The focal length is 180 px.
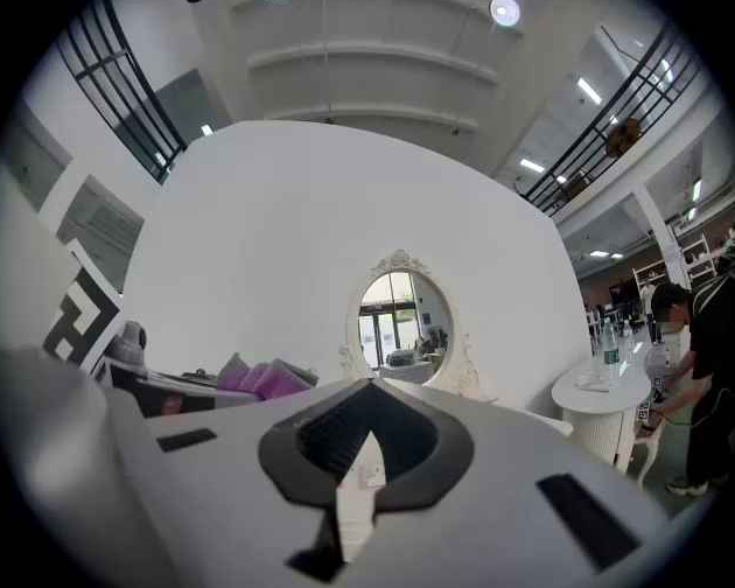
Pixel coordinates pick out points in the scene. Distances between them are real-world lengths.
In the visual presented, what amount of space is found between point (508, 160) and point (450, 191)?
4091 millimetres

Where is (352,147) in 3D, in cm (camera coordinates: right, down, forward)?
(-10.6, -103.4, 103.4)

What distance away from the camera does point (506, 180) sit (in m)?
3.152

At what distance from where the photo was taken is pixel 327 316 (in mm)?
732

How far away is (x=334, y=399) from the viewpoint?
7.8 cm

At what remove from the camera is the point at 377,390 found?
9.4 centimetres

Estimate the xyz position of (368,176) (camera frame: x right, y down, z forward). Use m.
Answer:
(0.002, -0.716, 0.961)

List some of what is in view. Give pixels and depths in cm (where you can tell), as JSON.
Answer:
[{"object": "cloth", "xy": [264, 378], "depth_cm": 13.4}, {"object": "mirror", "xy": [400, 324]}]

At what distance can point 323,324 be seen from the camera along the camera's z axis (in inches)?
28.44

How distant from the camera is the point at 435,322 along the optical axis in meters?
0.823

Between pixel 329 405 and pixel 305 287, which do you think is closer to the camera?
pixel 329 405

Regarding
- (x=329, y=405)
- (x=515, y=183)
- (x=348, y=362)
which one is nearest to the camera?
(x=329, y=405)

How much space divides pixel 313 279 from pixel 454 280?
0.679 metres

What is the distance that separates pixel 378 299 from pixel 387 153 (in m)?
1.060

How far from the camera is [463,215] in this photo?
0.962 metres

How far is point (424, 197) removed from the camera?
964 mm

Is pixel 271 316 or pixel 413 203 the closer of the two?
pixel 271 316

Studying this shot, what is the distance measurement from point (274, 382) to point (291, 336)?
61.5 cm
